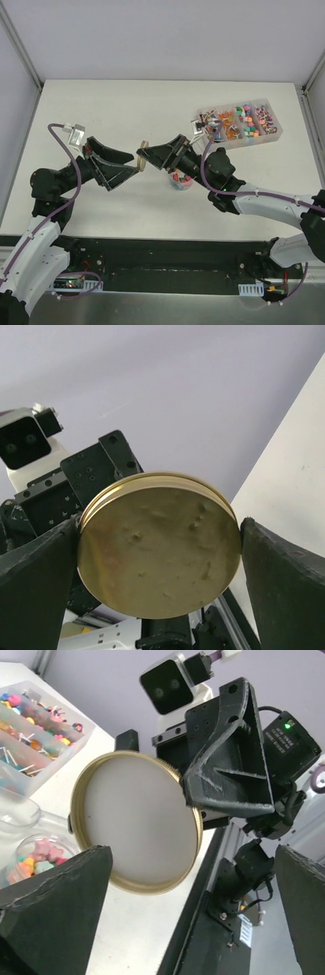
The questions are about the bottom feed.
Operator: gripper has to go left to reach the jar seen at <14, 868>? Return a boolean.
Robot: true
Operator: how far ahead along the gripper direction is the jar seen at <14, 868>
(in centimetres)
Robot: 9.3 cm
